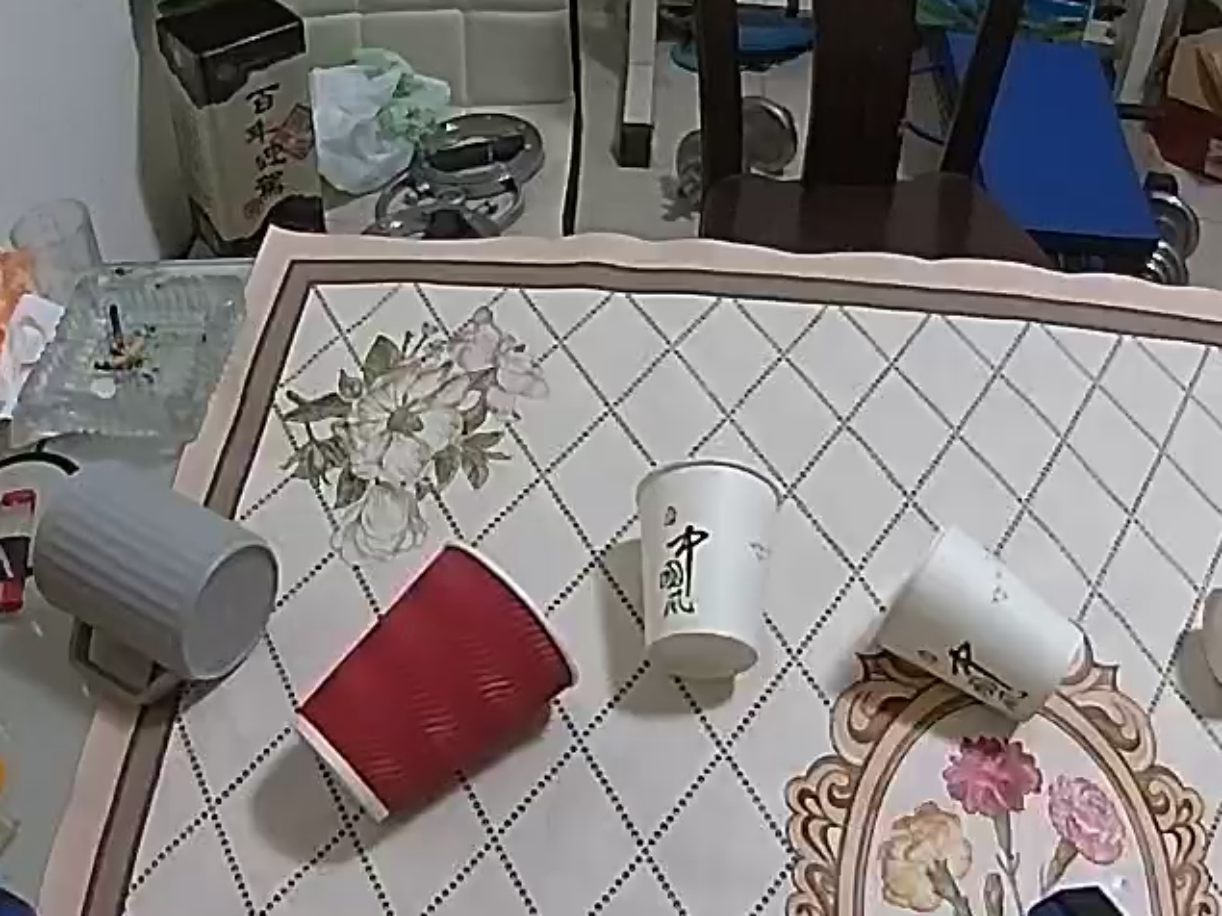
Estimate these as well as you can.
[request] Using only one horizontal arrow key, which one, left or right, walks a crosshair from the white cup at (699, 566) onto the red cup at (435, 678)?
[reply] Left
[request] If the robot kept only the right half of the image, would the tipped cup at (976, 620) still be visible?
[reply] Yes
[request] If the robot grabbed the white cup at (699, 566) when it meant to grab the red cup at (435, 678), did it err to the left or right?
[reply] Right
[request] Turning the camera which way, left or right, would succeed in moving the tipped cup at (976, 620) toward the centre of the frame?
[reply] Right
